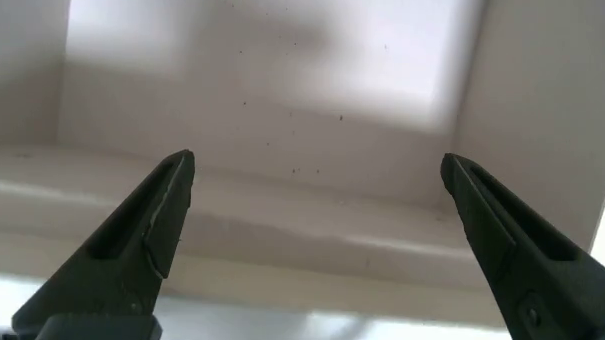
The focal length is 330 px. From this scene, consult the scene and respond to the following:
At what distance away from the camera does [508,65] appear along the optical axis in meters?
0.24

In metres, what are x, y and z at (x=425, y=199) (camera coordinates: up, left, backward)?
(-0.028, -0.116, -0.311)

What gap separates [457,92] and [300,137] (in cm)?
14.0

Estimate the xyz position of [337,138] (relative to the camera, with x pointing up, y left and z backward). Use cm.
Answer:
(2.7, -3.1, -28.8)

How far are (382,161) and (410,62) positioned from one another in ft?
0.28

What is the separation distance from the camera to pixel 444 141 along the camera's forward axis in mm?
293

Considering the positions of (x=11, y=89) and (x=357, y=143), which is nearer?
(x=11, y=89)

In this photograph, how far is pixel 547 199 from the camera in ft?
0.62

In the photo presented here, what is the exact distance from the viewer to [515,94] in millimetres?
227

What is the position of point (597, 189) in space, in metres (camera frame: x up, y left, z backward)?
(-0.010, -0.148, -0.166)

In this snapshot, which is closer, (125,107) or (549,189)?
(549,189)

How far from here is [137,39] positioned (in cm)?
24.7

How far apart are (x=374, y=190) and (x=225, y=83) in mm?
161

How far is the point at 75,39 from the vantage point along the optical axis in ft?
0.79

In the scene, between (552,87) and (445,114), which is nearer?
(552,87)

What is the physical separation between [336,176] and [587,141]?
0.17m

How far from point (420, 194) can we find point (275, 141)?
14.4 cm

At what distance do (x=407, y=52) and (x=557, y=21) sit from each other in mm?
98

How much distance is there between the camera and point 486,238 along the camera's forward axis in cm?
9.8

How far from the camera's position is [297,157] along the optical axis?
28.8 cm

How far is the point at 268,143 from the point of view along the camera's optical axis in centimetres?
28.2
